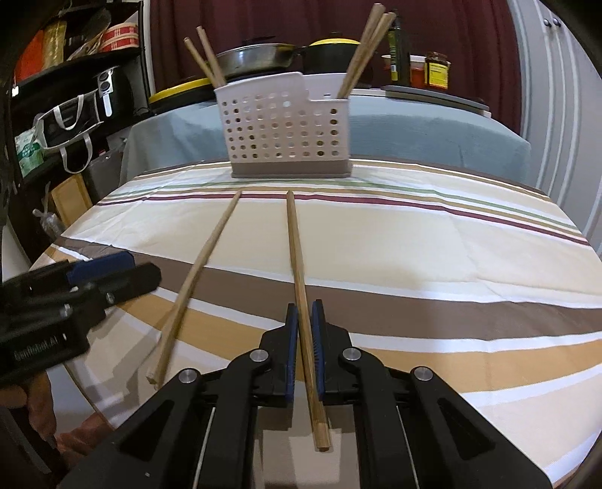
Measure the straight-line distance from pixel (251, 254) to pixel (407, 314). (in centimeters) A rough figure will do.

12 cm.

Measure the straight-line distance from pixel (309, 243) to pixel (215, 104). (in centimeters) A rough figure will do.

74 cm.

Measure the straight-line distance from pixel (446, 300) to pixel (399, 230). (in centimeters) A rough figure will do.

8 cm.

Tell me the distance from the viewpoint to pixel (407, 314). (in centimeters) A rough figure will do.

13 cm.

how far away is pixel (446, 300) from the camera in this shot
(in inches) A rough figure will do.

5 in.

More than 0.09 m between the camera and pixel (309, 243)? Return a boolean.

True

